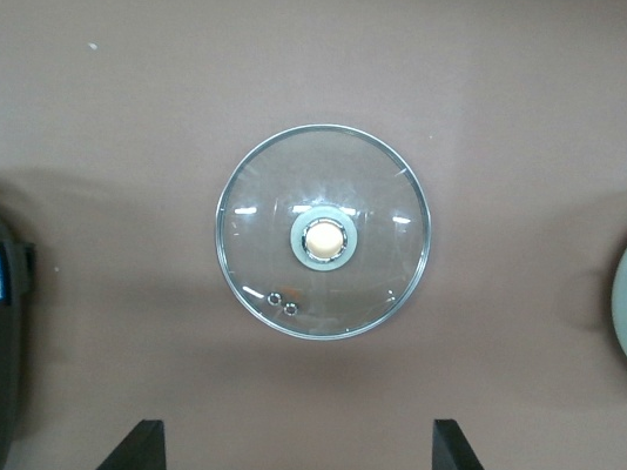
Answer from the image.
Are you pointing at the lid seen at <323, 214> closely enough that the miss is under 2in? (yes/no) no
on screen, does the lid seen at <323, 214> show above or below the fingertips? The lid seen at <323, 214> appears above the fingertips in the 2D image.
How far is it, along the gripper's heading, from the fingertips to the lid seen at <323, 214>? 32.2cm more.
